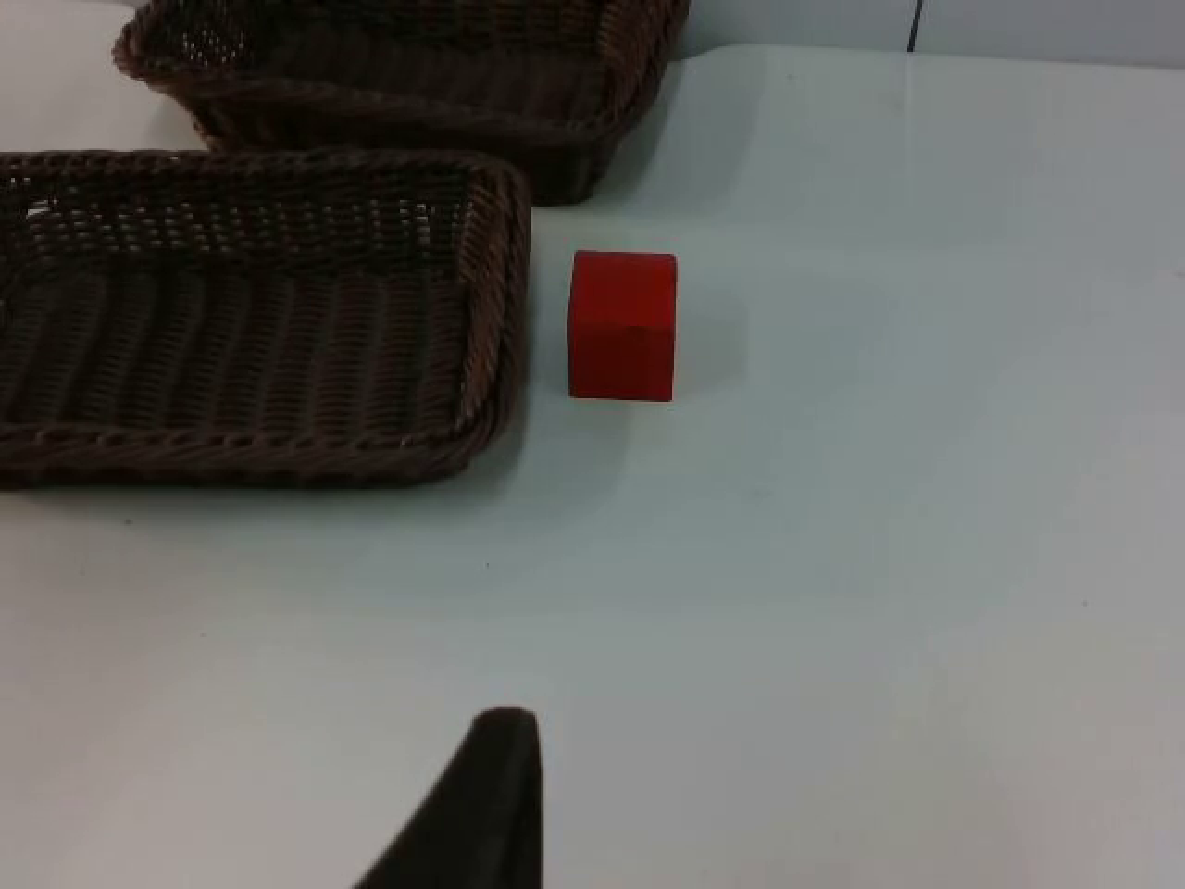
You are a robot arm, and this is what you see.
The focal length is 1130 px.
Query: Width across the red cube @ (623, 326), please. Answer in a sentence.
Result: The breadth of the red cube @ (623, 326) is about 4.7 centimeters.
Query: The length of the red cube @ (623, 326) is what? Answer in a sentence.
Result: The estimate for the length of the red cube @ (623, 326) is 6.6 centimeters.
